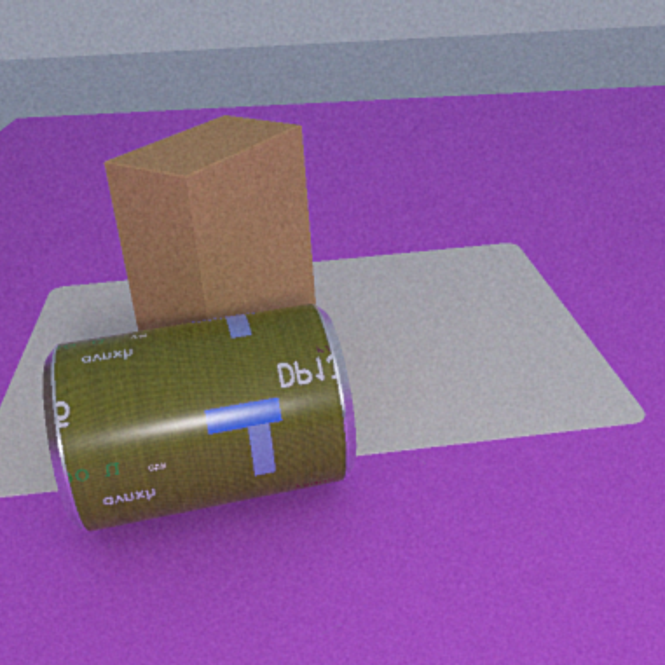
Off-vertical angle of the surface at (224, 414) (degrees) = 31
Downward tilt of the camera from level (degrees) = 29
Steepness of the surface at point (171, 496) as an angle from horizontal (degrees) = 73
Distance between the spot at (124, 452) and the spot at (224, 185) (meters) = 0.12
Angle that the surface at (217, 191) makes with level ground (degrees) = 90
